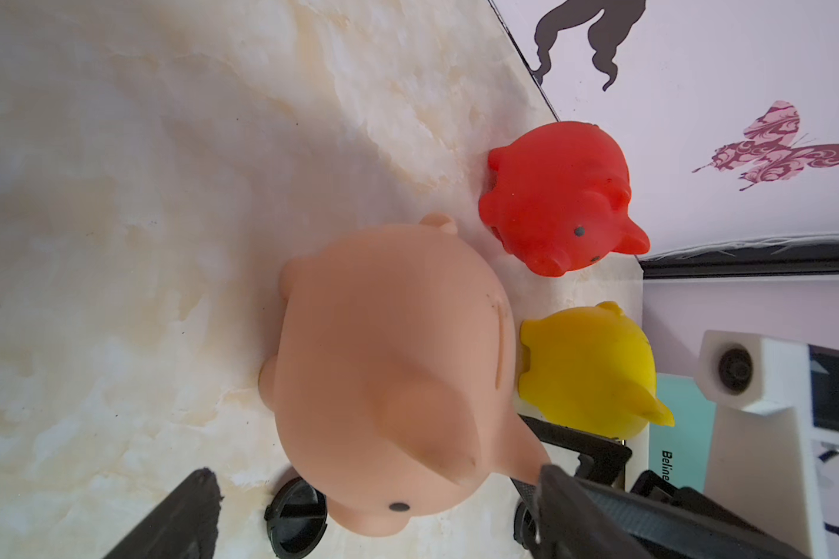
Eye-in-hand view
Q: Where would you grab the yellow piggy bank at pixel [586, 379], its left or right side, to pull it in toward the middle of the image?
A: left
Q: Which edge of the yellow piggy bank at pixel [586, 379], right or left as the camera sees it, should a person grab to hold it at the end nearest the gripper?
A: left
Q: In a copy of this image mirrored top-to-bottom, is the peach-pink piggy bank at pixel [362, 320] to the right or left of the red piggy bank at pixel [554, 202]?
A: left
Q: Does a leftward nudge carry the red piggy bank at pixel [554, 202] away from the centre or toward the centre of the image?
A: toward the centre
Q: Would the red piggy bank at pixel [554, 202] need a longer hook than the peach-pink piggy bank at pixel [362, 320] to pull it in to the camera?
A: yes
